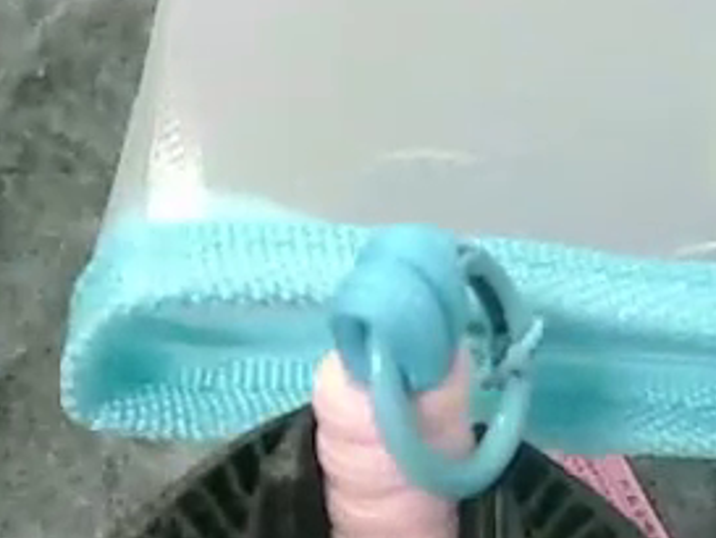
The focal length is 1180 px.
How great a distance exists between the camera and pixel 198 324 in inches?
5.90

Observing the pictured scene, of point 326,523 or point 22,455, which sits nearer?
point 326,523

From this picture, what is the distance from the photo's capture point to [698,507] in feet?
0.757

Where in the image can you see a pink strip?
(630, 497)

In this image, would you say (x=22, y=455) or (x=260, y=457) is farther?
(x=22, y=455)

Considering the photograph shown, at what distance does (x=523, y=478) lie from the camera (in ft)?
0.396

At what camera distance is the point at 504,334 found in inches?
4.98

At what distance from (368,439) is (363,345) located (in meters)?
0.010

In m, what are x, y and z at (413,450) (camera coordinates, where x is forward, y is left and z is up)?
(0.114, -0.005, -0.018)

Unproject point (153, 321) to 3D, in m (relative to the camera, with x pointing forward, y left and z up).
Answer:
(0.148, 0.025, -0.006)

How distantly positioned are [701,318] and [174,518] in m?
0.073

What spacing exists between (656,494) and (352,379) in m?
0.134

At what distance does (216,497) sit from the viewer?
0.116 metres

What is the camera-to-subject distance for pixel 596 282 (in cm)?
14.8

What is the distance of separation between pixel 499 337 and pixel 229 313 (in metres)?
0.037

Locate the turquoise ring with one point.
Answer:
[439,358]

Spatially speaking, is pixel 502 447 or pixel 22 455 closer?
pixel 502 447

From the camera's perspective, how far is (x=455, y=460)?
0.119m

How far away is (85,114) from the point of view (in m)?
0.251
